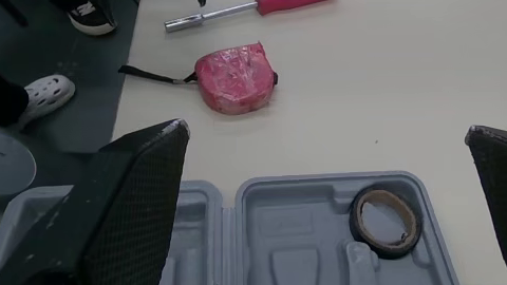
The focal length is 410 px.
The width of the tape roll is 4.4 centimeters.
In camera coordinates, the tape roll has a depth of 26.0 centimeters.
